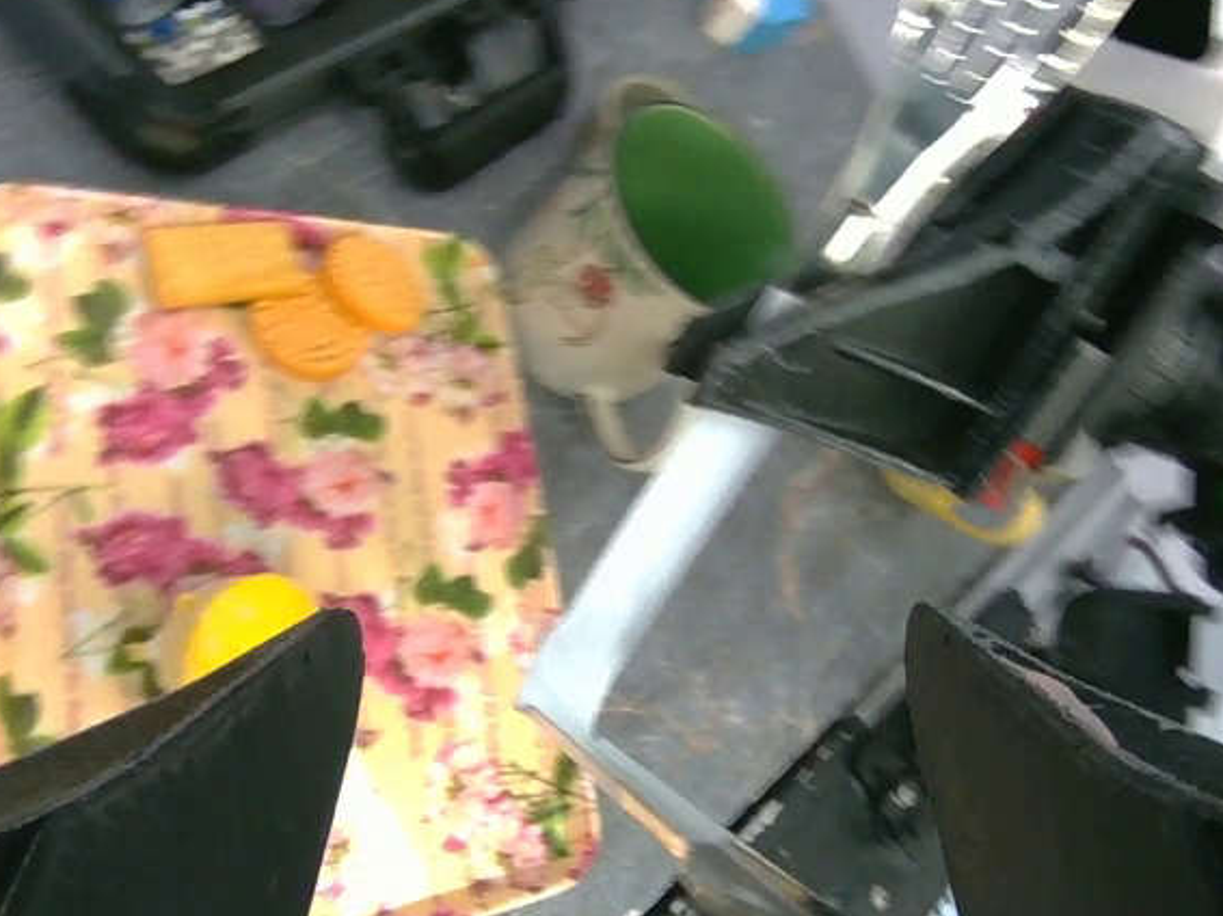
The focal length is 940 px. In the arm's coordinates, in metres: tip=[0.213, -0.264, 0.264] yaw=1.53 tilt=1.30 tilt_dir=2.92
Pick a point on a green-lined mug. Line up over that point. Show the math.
Green-lined mug: at (590, 275)
Going straight down, the gripper lands at: (272, 760)
Gap right in the image ≈ 0.086 m
Gap up in the image ≈ 0.197 m
Image right, in the arm's axes = (cos(yaw), sin(yaw)) = (cos(1.53), sin(1.53)) = (0.041, 0.999)
Image up, in the arm's axes = (-sin(yaw), cos(yaw)) = (-0.999, 0.041)
Move = gap right · image right + gap up · image up = 0.086 · (0.041, 0.999) + 0.197 · (-0.999, 0.041) = (-0.193, 0.094) m
Target = tip + move = (0.213, -0.264) + (-0.193, 0.094) = (0.020, -0.170) m
Distance to move = √((-0.193)² + 0.094²) = 0.215 m
Lined up already (within 0.02 m)? 0.215 ≥ 0.02, so no
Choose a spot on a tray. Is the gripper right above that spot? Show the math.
Tray: at (145, 487)
Going straight down, the gripper lands at: (272, 760)
Gap right in the image ≈ -0.059 m
Gap up in the image ≈ 0.095 m
Image right, in the arm's axes = (cos(yaw), sin(yaw)) = (cos(1.53), sin(1.53)) = (0.041, 0.999)
Image up, in the arm's axes = (-sin(yaw), cos(yaw)) = (-0.999, 0.041)
Move = gap right · image right + gap up · image up = -0.059 · (0.041, 0.999) + 0.095 · (-0.999, 0.041) = (-0.097, -0.055) m
Target = tip + move = (0.213, -0.264) + (-0.097, -0.055) = (0.116, -0.319) m
Distance to move = √((-0.097)² + (-0.055)²) = 0.112 m
Lined up (within 0.02 m)? 0.112 ≥ 0.02, so no
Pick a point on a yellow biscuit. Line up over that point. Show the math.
Yellow biscuit: at (223, 264)
Going straight down, the gripper lands at: (272, 760)
Gap right in the image ≈ -0.049 m
Gap up in the image ≈ 0.186 m
Image right, in the arm's axes = (cos(yaw), sin(yaw)) = (cos(1.53), sin(1.53)) = (0.041, 0.999)
Image up, in the arm's axes = (-sin(yaw), cos(yaw)) = (-0.999, 0.041)
Move = gap right · image right + gap up · image up = -0.049 · (0.041, 0.999) + 0.186 · (-0.999, 0.041) = (-0.188, -0.041) m
Target = tip + move = (0.213, -0.264) + (-0.188, -0.041) = (0.025, -0.305) m
Distance to move = √((-0.188)² + (-0.041)²) = 0.192 m
Lined up already (within 0.02 m)? 0.192 ≥ 0.02, so no
